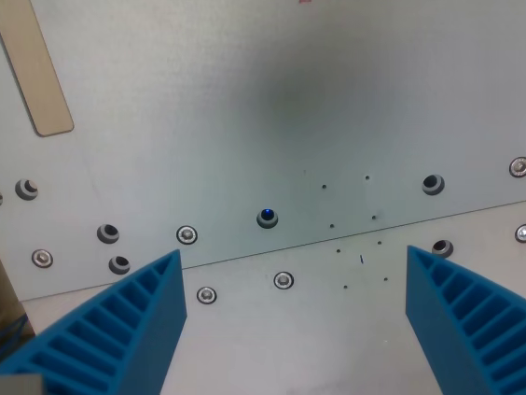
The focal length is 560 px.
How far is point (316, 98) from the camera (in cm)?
43.6
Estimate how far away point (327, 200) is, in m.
0.469
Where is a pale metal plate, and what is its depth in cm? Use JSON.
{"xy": [296, 103], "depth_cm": 43.7}
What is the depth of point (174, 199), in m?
0.466
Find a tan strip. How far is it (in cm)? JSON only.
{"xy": [33, 61], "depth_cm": 42.3}
